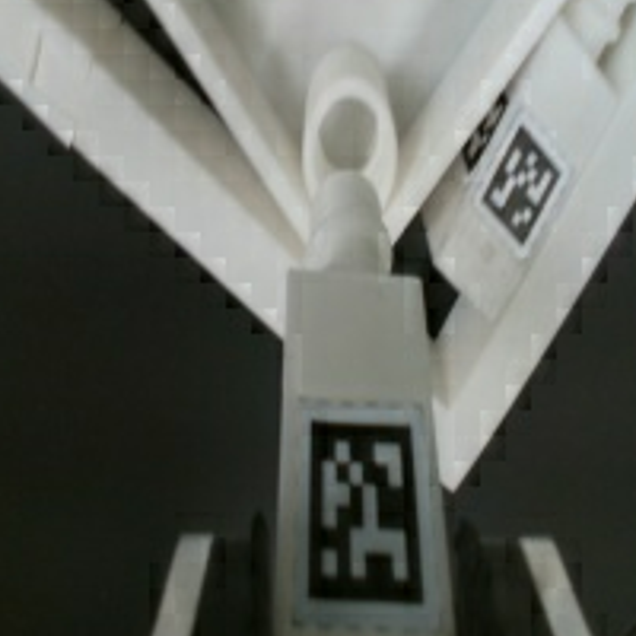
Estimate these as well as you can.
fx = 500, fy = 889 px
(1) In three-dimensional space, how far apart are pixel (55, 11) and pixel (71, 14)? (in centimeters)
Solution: 0.5 cm
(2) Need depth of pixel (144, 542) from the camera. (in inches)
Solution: 10.5 in
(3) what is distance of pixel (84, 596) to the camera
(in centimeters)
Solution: 28.0 cm
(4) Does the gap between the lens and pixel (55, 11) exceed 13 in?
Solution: no
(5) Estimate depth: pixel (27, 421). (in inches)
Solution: 9.5 in
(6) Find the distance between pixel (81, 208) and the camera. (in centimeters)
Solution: 20.8 cm
